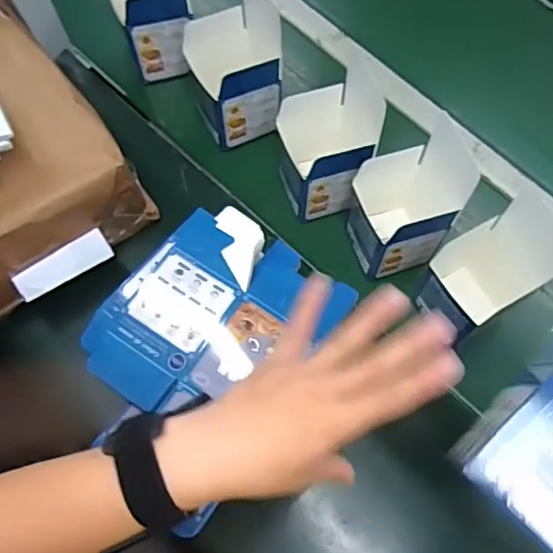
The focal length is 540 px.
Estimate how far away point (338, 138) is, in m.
0.576
